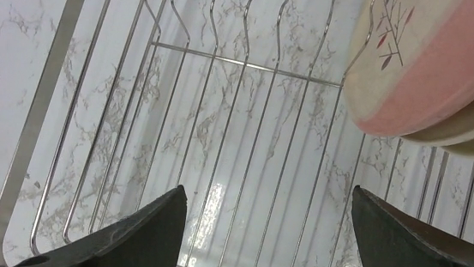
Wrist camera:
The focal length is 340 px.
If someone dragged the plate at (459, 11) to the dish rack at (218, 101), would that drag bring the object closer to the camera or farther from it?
farther

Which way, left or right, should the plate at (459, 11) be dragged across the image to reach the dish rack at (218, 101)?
left

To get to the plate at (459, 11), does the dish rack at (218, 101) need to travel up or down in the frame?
up

